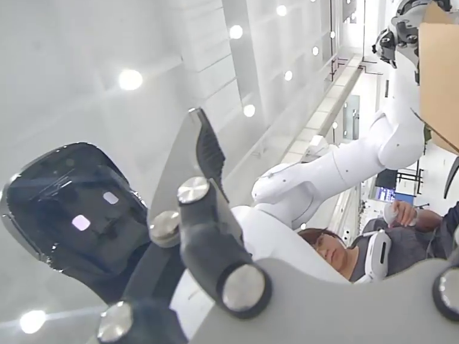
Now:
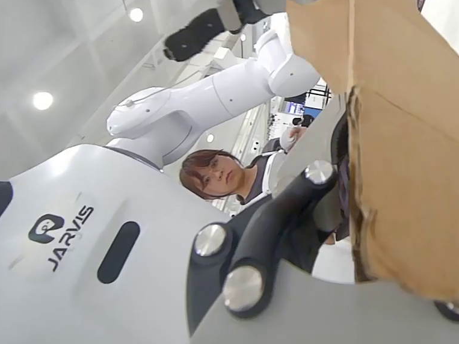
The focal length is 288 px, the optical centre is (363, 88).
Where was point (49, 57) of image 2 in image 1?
hidden
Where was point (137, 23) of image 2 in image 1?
[249, 118]
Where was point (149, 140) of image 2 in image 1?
[284, 206]
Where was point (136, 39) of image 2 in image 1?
[247, 132]
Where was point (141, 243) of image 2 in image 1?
hidden
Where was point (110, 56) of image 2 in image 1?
[228, 146]
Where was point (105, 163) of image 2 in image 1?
[257, 221]
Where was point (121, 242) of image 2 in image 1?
hidden
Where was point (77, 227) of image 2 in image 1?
hidden
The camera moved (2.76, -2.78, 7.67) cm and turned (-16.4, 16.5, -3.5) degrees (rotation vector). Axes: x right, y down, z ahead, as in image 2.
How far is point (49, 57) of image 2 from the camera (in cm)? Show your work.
In image 1: hidden, so can't triangulate
Depth by eye ≈ 347.4 cm
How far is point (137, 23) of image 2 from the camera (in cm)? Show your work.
In image 1: (249, 118)
Lens distortion: too large to triangulate
Depth by eye ≈ 475.8 cm
